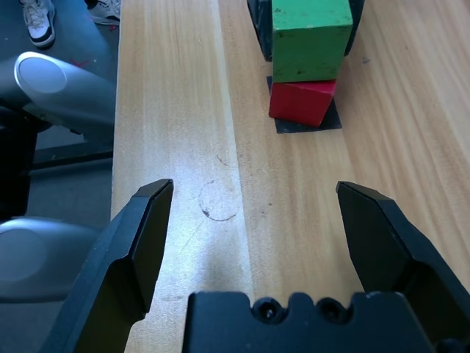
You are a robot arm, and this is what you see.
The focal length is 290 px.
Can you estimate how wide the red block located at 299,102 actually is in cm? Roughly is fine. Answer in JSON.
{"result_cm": 4}
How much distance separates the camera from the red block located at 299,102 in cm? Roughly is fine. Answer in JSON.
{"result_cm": 20}
